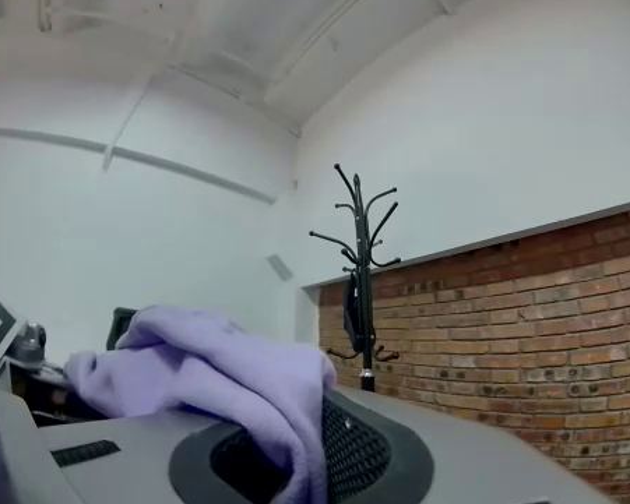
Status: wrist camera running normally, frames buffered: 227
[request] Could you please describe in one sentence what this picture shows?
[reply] A soft purple cloth lies draped over a grey surface and a black mesh item, with a black coat stand, white walls and a brick wall behind it.
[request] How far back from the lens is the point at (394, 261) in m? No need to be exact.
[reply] 0.7 m.
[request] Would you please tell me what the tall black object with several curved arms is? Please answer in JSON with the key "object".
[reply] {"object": "coat rack"}
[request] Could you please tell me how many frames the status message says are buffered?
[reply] The status message says 227 frames are buffered.
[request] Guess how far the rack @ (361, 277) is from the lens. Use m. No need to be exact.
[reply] 0.7 m.
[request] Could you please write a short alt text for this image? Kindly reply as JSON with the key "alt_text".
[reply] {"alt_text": "A room with high white walls, a partly brick wall, a black coat stand and a lavender cloth draped in the foreground"}
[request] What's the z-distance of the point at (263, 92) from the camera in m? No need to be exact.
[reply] 1.9 m.
